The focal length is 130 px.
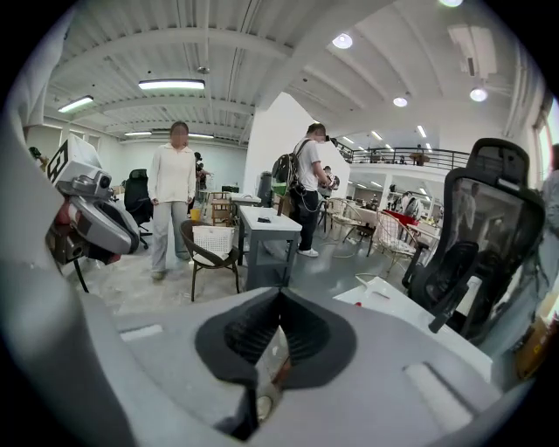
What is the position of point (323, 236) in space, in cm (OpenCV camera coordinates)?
(82.8, 23.5, 242.7)

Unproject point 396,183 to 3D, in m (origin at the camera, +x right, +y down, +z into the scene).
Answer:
(4.992, -1.719, 4.391)

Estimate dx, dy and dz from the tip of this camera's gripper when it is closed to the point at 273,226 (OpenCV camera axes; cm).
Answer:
(-4.0, -3.3, 85.6)

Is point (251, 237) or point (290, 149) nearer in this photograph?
point (251, 237)

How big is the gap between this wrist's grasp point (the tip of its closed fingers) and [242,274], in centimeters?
151.5

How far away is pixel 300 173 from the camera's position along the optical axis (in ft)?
4.131

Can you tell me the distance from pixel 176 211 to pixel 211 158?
4.219m

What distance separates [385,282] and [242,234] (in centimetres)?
137.8

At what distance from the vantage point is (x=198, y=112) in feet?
8.845

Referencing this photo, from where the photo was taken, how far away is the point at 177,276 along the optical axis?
1.192 m

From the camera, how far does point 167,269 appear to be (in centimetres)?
123.4

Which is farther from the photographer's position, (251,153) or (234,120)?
(234,120)

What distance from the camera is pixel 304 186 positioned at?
1286mm

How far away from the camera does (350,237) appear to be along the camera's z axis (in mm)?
2428

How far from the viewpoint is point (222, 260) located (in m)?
0.932

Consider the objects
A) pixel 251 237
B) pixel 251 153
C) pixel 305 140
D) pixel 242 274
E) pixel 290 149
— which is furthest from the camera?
pixel 290 149

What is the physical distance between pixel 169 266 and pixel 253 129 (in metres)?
2.950

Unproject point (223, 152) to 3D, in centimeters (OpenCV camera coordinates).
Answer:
(-221.6, -278.4, 449.9)

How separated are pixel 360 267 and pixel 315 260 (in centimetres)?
60.0

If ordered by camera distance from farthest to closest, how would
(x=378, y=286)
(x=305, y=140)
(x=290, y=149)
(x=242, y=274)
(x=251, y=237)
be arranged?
1. (x=290, y=149)
2. (x=242, y=274)
3. (x=305, y=140)
4. (x=251, y=237)
5. (x=378, y=286)

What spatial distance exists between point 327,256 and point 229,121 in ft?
15.269

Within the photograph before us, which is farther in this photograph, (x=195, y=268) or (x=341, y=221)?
(x=341, y=221)

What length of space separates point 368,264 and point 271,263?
4.521 ft

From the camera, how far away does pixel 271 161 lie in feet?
9.873

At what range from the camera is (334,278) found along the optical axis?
124.6cm

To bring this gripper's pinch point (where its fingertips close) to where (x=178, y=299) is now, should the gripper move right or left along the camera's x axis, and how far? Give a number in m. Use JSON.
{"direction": "left", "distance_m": 0.929}

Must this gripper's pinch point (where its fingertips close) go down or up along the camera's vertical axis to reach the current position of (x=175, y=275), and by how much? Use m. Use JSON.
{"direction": "down", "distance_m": 0.528}
